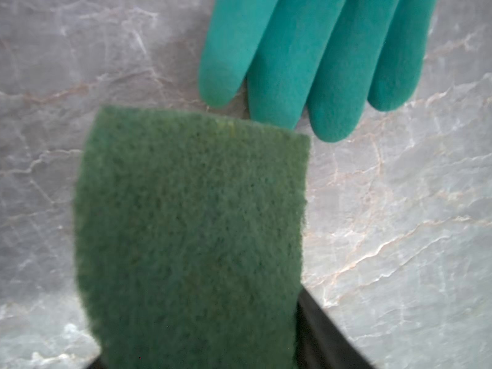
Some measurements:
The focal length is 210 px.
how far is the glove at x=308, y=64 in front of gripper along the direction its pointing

approximately 26 millimeters

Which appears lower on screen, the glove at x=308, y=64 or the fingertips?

the fingertips

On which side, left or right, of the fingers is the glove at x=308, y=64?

right

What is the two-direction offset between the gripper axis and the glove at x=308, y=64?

right 30 millimeters, up 89 millimeters

